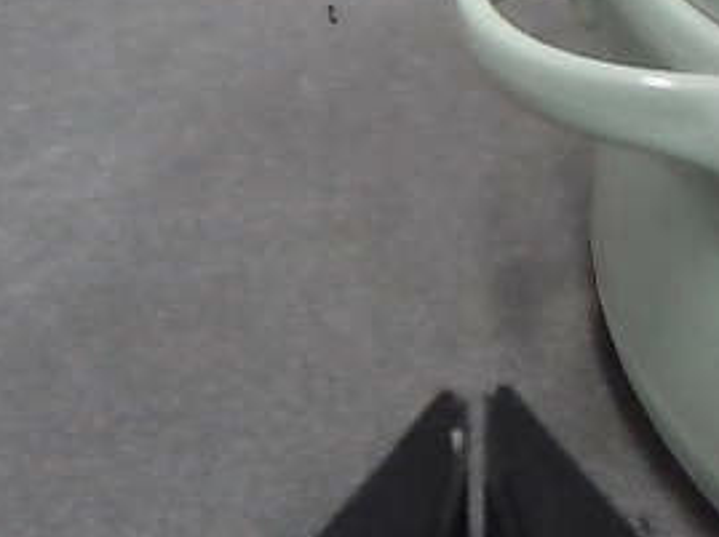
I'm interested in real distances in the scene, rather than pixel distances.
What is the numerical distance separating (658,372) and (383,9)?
264 millimetres

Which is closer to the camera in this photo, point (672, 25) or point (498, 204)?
point (672, 25)

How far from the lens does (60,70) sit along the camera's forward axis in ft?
1.491

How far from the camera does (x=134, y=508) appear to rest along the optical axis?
288 millimetres

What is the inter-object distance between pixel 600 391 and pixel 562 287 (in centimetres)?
4.0

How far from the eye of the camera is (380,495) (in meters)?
0.105

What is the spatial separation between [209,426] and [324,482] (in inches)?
1.37

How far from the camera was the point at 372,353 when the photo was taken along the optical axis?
1.041 feet

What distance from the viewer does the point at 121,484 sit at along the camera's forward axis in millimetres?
294

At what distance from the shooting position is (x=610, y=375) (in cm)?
30.1

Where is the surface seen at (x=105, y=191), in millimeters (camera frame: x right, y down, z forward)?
(-79, -25, 389)

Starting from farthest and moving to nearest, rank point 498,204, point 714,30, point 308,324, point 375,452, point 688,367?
point 498,204 > point 308,324 > point 375,452 > point 688,367 > point 714,30

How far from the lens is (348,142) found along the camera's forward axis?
1.300 feet

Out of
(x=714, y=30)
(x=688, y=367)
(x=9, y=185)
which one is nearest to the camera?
(x=714, y=30)

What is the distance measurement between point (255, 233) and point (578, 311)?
0.329 feet

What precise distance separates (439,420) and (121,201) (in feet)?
0.911

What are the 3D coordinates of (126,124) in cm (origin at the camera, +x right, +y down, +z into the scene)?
(-7.8, -4.9, 42.0)

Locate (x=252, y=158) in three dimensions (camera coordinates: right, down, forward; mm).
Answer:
(-34, -35, 395)

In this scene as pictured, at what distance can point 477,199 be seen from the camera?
364 mm

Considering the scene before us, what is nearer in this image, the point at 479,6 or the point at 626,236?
the point at 479,6

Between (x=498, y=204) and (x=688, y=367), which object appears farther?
(x=498, y=204)

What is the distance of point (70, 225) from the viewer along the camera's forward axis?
376 mm

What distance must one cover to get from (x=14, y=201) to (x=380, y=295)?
127mm
